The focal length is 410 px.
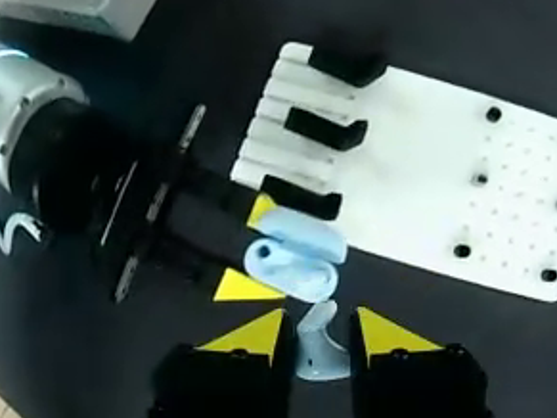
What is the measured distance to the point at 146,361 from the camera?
0.339 meters

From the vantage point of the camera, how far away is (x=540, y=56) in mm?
304

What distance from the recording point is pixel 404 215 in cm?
30.7

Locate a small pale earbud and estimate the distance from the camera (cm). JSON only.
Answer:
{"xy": [320, 344], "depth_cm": 10.3}

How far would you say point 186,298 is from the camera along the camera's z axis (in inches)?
13.33

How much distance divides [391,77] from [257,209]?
18.9 cm

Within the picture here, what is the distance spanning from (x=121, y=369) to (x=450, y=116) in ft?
1.226

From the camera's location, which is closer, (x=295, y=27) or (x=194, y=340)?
(x=194, y=340)

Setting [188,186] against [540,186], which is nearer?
[188,186]

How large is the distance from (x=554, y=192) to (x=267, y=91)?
0.264 meters

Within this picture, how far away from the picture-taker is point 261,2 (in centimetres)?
37.6

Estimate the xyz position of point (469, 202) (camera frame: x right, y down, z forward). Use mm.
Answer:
(151, -3, 296)

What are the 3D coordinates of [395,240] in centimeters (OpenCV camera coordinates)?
(9.0, 2.5, 30.6)

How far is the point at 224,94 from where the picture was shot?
0.365 metres

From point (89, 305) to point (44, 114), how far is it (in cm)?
23.9

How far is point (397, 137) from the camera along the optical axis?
1.041 feet

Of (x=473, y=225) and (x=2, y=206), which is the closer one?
(x=473, y=225)

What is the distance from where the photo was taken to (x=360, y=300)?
309 millimetres
